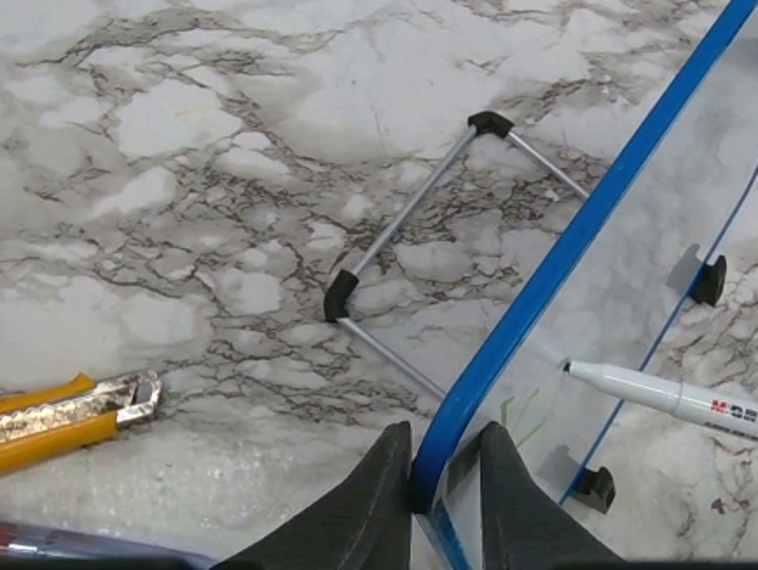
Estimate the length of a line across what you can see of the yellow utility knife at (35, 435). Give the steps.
True size ≈ 2.9 cm
Opposite edges: (22, 394), (43, 458)
Size in the image = √((43 − 22)² + (458 − 394)²) = 67 px
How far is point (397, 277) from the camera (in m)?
0.35
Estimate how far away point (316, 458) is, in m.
0.32
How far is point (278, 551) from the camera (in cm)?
8.2
